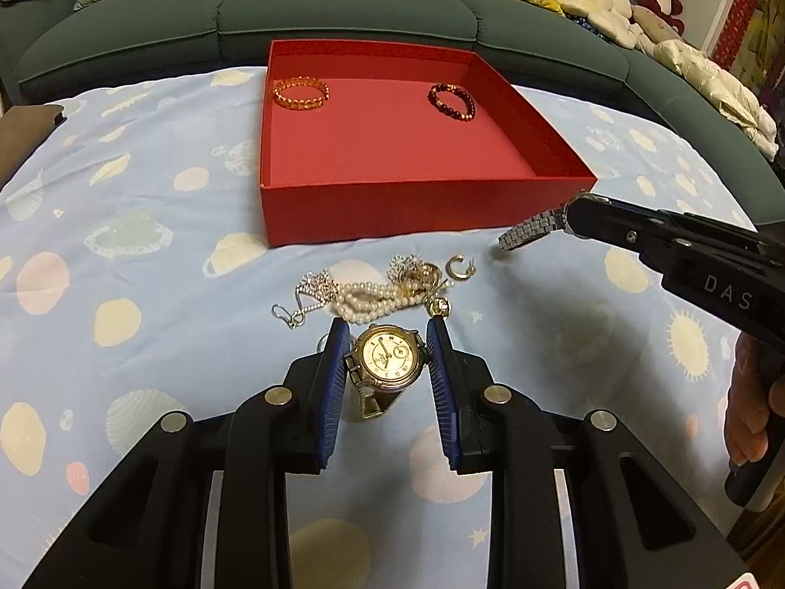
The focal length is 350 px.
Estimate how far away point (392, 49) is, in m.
0.352
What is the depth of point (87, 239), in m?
0.180
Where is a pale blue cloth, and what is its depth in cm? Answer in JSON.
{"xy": [570, 322], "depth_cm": 20.8}
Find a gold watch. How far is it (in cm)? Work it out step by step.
Location: (387, 358)
Edges: (356, 389), (415, 330)
Size in the image = sqrt((415 - 356)^2 + (389 - 330)^2) = 83 px
Real size: about 2.8 cm
Depth = focal length * real size / size in the image = 350 * 2.8 / 83 = 11.8 cm
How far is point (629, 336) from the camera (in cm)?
20.8
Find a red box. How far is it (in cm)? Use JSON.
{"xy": [371, 163], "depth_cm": 27.6}
